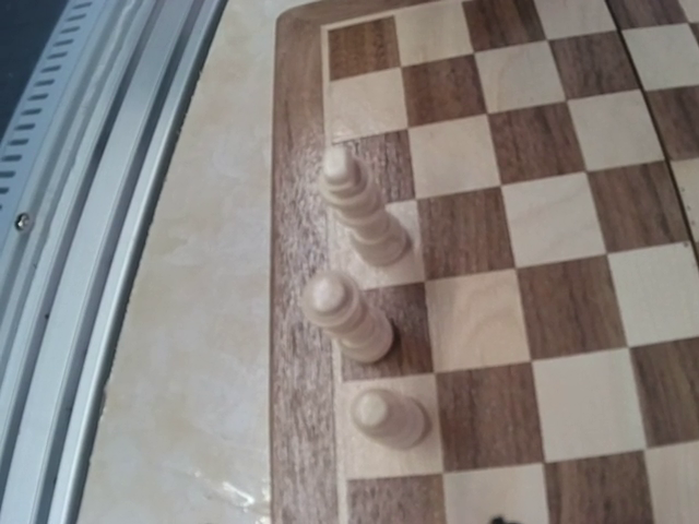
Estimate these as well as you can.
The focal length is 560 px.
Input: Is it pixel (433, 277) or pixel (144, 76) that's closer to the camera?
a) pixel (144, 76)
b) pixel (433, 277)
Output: b
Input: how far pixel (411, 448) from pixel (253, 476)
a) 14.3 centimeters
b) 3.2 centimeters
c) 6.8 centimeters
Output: c
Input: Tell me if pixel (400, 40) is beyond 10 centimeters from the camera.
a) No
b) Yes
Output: b
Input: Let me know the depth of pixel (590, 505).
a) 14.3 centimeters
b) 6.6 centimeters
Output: a
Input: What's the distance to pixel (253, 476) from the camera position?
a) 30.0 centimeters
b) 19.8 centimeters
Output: b
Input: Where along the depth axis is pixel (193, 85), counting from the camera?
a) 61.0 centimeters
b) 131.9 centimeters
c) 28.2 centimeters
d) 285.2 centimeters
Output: c
